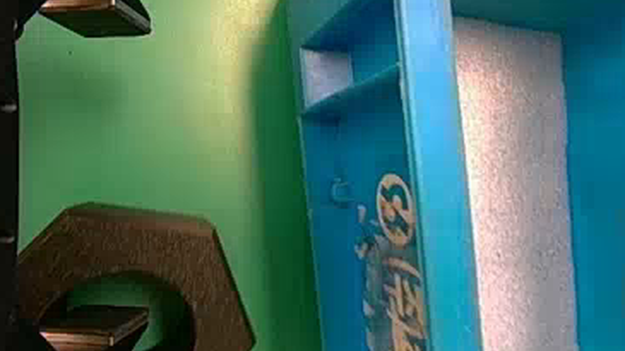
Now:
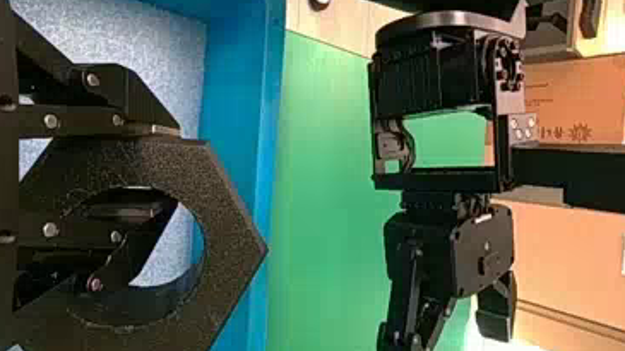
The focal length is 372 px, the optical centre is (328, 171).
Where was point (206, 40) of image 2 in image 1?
[561, 55]
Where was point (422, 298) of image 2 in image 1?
out of view
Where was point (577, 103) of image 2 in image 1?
out of view
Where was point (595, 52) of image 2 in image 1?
out of view
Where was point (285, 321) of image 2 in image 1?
out of view
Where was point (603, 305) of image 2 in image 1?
out of view
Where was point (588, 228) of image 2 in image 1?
out of view
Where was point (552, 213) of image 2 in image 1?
out of view
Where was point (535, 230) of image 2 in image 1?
out of view
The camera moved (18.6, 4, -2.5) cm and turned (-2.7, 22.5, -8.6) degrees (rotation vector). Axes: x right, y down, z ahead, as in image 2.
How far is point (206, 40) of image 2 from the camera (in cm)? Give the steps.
Match in image 1: (561, 55)
Lens distortion: small
Without the rotation = (561, 55) rotated by (2.7, -22.5, 8.6) degrees = (406, 76)
Shift in x = 406 − 206 = 200 px
Pixels from centre = 406 − 328 = 78 px
Depth = (focal length × move right − pixels from centre × move ahead) ÷ shift = (372 × 18.6 − 78 × (-2.5)) ÷ 200 = (6919.2 − (-195)) ÷ 200 = 7114.2 ÷ 200 = 35.6 cm
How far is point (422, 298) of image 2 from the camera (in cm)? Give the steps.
Match in image 1: out of view, so can't triangulate
Depth ≈ 23.7 cm
